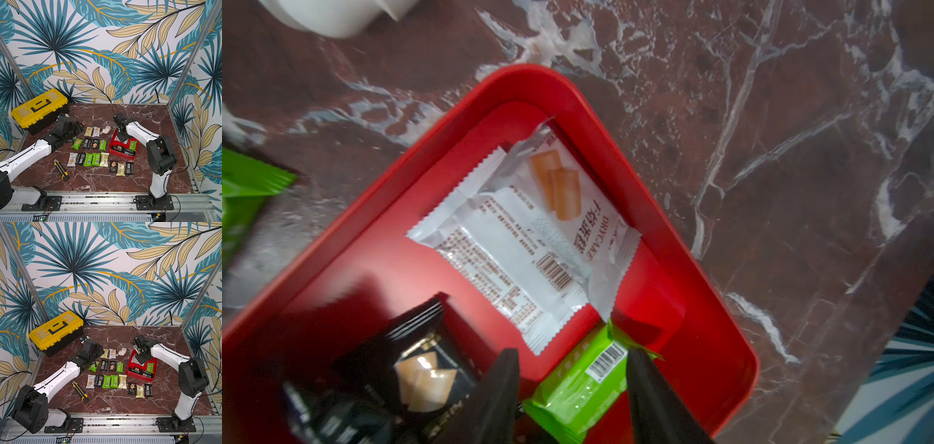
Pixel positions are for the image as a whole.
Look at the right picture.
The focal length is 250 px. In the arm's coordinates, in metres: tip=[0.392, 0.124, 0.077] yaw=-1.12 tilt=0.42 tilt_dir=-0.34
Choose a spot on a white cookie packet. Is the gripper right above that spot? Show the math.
White cookie packet: at (526, 246)
Where the gripper would land: (548, 302)
Gap right in the image ≈ -0.011 m
Gap up in the image ≈ 0.031 m
Image right, in the arm's axes = (cos(yaw), sin(yaw)) = (cos(-1.12), sin(-1.12)) = (0.436, -0.900)
Image up, in the arm's axes = (-sin(yaw), cos(yaw)) = (0.900, 0.436)
Move = gap right * image right + gap up * image up = -0.011 * (0.436, -0.900) + 0.031 * (0.900, 0.436) = (0.023, 0.023) m
New position = tip + move = (0.392, 0.124) + (0.023, 0.023) = (0.415, 0.147) m
Distance to move = sqrt(0.023^2 + 0.023^2) = 0.033 m
Lined up (within 0.02 m)? 0.033 >= 0.02, so no
